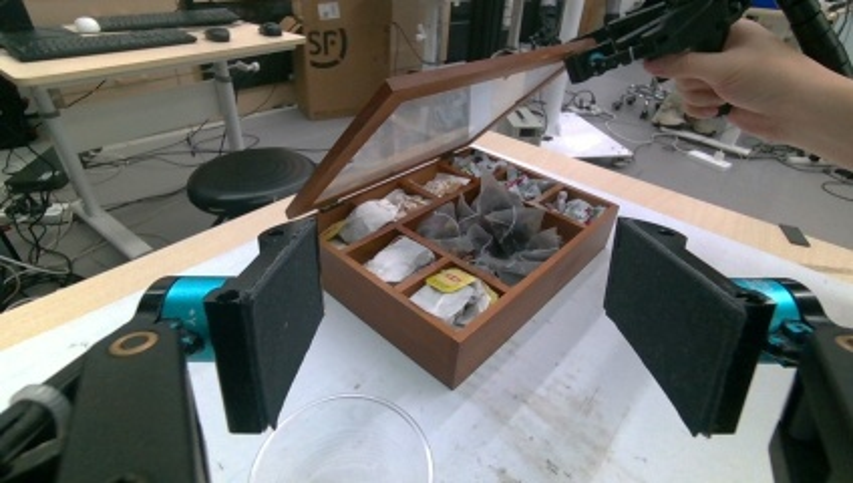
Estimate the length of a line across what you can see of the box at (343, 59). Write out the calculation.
Real size ≈ 55.6 cm
Endpoints: (294, 59), (389, 59)
Apparent size = 389 - 294 = 95 px
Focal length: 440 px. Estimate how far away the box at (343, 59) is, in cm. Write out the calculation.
Distance = focal length × real size / apparent size = 440 × 55.6 / 95 = 257.5 cm
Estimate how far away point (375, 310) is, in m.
0.338
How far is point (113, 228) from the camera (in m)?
1.476
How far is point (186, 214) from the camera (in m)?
1.684
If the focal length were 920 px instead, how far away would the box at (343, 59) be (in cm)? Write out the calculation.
Distance = focal length × real size / apparent size = 920 × 55.6 / 95 = 538.4 cm
